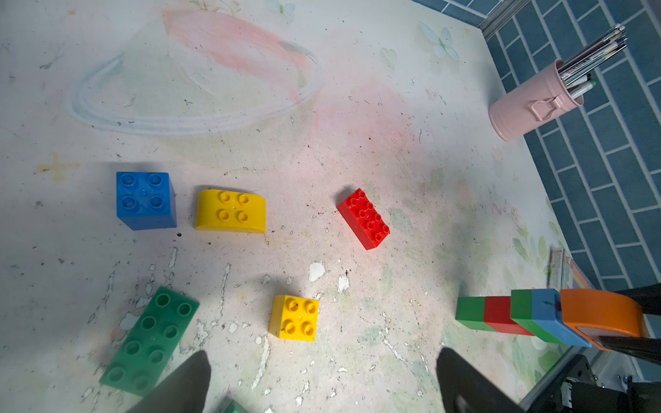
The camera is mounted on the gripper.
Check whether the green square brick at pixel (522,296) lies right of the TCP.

Yep

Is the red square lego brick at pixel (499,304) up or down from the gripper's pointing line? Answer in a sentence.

For pointing at the red square lego brick at pixel (499,304), the required vertical shift in the gripper's frame is down.

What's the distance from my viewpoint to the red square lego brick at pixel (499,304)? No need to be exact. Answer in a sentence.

Seen from the camera, the red square lego brick at pixel (499,304) lies at a depth of 11 inches.

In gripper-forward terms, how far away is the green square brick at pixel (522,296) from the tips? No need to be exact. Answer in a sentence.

Ignoring sideways offset, the green square brick at pixel (522,296) is ahead of the fingertips along the tool axis by 5 inches.

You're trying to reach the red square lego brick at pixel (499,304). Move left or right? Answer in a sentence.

With the gripper as reference, the red square lego brick at pixel (499,304) sits to the right.

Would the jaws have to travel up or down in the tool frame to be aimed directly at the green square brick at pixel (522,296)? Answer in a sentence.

For pointing at the green square brick at pixel (522,296), the required vertical shift in gripper coordinates is down.

